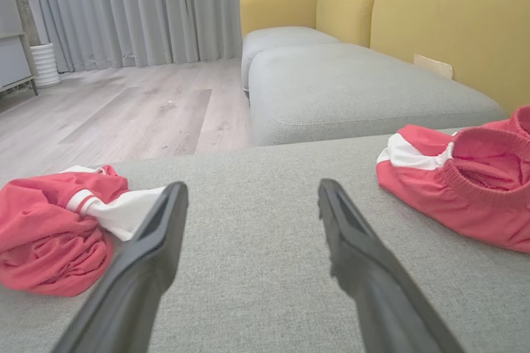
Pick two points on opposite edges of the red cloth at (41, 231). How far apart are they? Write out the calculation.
Real span ≈ 10.2 cm
Edges: (28, 290), (55, 174)
Span in the image = √((55 − 28)² + (290 − 174)²) = 119 px
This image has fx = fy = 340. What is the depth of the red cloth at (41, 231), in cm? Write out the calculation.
Distance = focal length × real span / span in the image = 340 × 10.2 / 119 = 29.1 cm
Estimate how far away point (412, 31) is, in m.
1.242
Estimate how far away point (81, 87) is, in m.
2.942
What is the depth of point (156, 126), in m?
1.845
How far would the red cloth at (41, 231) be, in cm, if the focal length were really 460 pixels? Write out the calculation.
Distance = focal length × real span / span in the image = 460 × 10.2 / 119 = 39.4 cm
